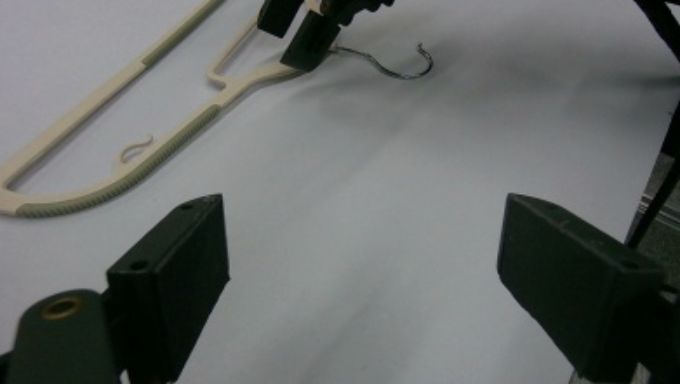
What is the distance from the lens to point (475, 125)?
10.25 inches

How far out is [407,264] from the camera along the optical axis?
0.19m

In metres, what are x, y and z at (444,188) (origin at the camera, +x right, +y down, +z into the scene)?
(0.061, -0.002, 0.223)

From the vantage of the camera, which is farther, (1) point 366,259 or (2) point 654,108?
(2) point 654,108

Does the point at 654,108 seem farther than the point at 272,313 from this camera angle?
Yes

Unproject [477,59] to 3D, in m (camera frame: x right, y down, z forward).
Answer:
(0.114, -0.110, 0.313)

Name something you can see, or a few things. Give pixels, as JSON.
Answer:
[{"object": "thin wire hook", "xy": [400, 75]}]

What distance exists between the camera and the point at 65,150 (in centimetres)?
21.6

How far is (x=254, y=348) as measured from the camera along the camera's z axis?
15.7 cm

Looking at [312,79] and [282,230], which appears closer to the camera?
[282,230]

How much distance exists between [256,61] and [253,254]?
16.9cm

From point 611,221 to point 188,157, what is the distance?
0.812 ft

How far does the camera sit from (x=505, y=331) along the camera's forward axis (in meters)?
0.17

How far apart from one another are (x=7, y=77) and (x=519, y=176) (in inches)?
13.62

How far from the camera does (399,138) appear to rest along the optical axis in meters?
0.25

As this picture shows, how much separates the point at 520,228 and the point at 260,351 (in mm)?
116

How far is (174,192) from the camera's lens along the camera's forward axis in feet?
0.67

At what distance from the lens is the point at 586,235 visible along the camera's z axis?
0.254ft
